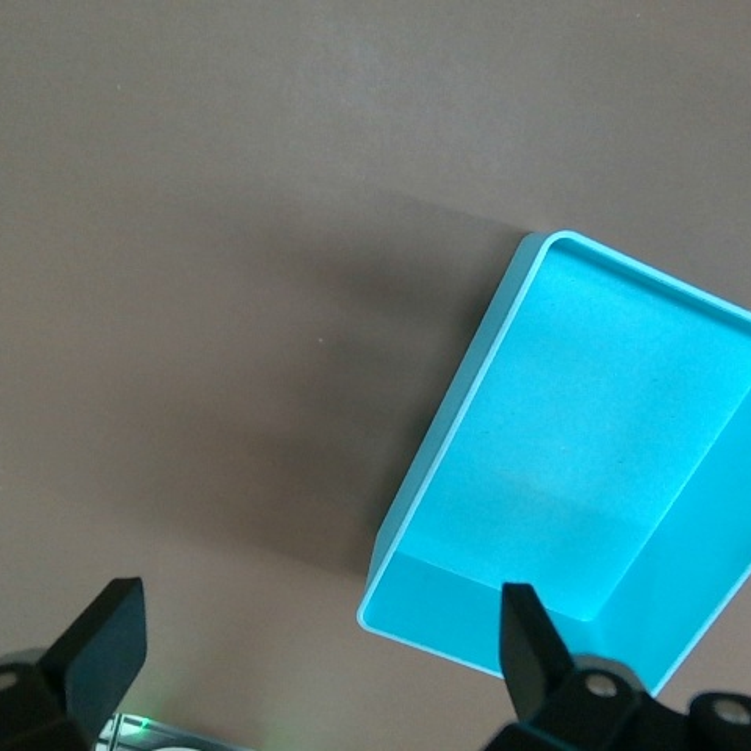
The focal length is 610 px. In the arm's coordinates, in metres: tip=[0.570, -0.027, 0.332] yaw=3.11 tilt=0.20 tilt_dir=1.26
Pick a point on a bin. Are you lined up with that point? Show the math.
Bin: at (617, 452)
Going straight down, the gripper lands at: (373, 326)
Error right in the picture ≈ 0.204 m
Error up in the picture ≈ -0.108 m
Picture right, in the arm's axes = (cos(yaw), sin(yaw)) = (cos(3.11), sin(3.11)) = (-1.000, 0.032)
Picture up, in the arm's axes = (-sin(yaw), cos(yaw)) = (-0.032, -1.000)
Move = error right · picture right + error up · picture up = 0.204 · (-1.000, 0.032) + (-0.108) · (-0.032, -1.000) = (-0.201, 0.115) m
Goal = tip + move = (0.570, -0.027) + (-0.201, 0.115) = (0.369, 0.088) m
Distance to move = √((-0.201)² + 0.115²) = 0.232 m
Lined up (within 0.02 m)? 0.232 ≥ 0.02, so no
